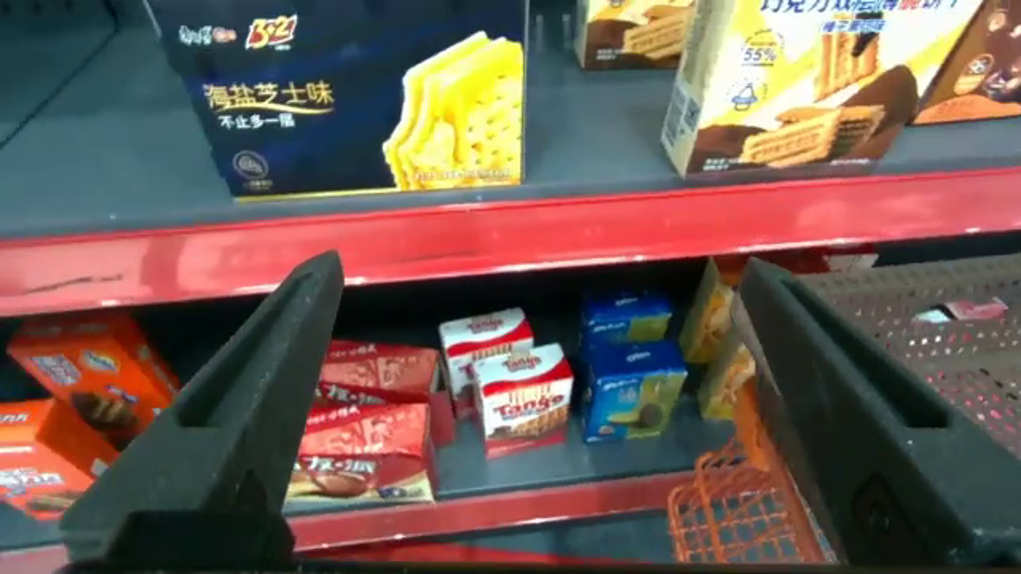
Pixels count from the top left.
the red cracker box @ (x=522, y=380) width (real): 4 in.
the red cracker box @ (x=522, y=380) observed depth: 22 in.
the dark blue cracker box @ (x=635, y=375)_width: 4 in.
